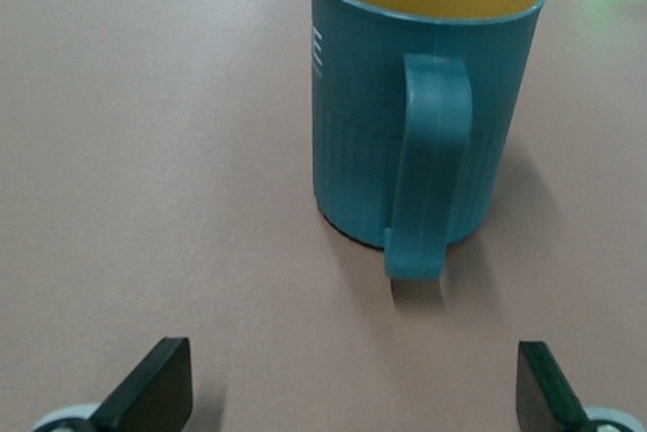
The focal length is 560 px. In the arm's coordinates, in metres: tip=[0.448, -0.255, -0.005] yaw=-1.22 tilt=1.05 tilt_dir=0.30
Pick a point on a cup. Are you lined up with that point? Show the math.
Cup: at (420, 97)
Where the gripper would land, going straight down: (356, 361)
Gap right in the picture ≈ 0.013 m
Gap up in the picture ≈ 0.030 m
Picture right, in the arm's axes = (cos(yaw), sin(yaw)) = (cos(-1.22), sin(-1.22)) = (0.344, -0.939)
Picture up, in the arm's axes = (-sin(yaw), cos(yaw)) = (0.939, 0.344)
Move = gap right × picture right + gap up × picture up = 0.013 × (0.344, -0.939) + 0.030 × (0.939, 0.344) = (0.033, -0.002) m
Goal = tip + move = (0.448, -0.255) + (0.033, -0.002) = (0.481, -0.257) m
Length of the move = √(0.033² + (-0.002)²) = 0.033 m
Lined up (within 0.02 m)? 0.033 ≥ 0.02, so no
